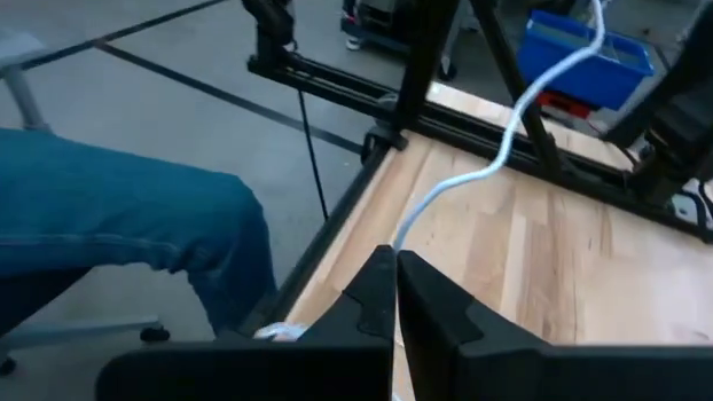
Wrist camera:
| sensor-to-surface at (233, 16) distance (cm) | 249.9 |
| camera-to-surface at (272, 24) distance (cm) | 54.5 |
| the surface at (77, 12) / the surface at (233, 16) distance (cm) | 88.3 |
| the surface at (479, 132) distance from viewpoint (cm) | 57.6 |
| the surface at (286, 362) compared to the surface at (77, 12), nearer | surface at (286, 362) |
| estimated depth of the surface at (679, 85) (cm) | 43.7 |
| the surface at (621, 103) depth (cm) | 162.2 |
